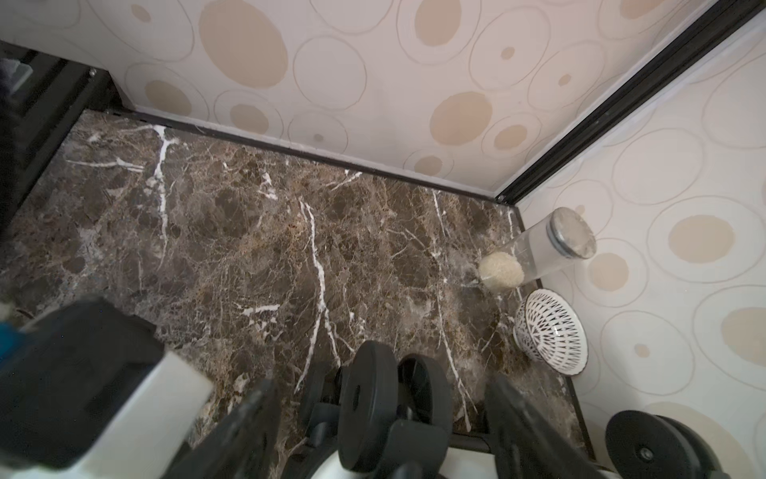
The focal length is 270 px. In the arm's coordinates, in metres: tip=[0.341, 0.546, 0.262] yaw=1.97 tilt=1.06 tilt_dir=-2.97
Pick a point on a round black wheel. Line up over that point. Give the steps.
Round black wheel: at (424, 383)
Spot straight below the gripper: (339, 399)
Gap right in the picture ~ 0.035 m
Gap up in the picture ~ 0.006 m
Picture right, in the arm's axes = (cos(yaw), sin(yaw)) = (cos(1.97), sin(1.97)) = (-0.389, 0.921)
Picture up, in the arm's axes = (-sin(yaw), cos(yaw)) = (-0.921, -0.389)
Move = gap right * picture right + gap up * picture up = 0.035 * (-0.389, 0.921) + 0.006 * (-0.921, -0.389) = (-0.019, 0.030) m
Target = tip + move = (0.341, 0.546) + (-0.019, 0.030) = (0.322, 0.576) m
Length of the move = sqrt((-0.019)**2 + 0.030**2) = 0.036 m
Lined up already (within 0.02 m)? 0.036 >= 0.02, so no
